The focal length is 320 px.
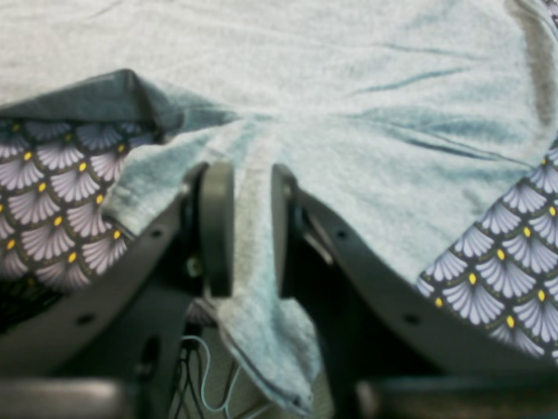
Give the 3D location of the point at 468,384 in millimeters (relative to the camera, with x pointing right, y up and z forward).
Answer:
(24, -22, 42)

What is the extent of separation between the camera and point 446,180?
0.220m

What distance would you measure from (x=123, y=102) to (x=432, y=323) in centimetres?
21.4

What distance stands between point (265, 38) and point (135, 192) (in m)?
0.163

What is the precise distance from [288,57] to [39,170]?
0.199 metres

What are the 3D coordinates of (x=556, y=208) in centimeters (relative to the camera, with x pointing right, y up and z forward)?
(18.2, 0.1, 22.5)

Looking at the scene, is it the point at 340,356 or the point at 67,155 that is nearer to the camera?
the point at 340,356

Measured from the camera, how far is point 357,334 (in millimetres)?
68

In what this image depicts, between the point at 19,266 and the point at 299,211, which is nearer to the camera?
the point at 299,211

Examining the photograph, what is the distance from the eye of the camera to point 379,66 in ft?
0.832

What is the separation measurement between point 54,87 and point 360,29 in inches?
9.59

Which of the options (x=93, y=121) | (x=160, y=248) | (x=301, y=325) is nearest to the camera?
(x=160, y=248)

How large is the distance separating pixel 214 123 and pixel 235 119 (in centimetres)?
1.5

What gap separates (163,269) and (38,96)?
20.4 centimetres

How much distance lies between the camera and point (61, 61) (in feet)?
0.751

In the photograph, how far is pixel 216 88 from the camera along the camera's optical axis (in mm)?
232

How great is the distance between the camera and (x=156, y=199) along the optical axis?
0.193 metres

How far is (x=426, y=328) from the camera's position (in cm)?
5.8

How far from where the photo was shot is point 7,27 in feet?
0.789

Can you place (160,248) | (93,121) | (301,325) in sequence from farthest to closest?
(93,121) → (301,325) → (160,248)

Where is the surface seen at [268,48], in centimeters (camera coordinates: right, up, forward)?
(-0.9, 12.8, 25.3)

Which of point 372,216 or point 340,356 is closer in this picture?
point 340,356

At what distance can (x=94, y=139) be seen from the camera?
0.688 ft
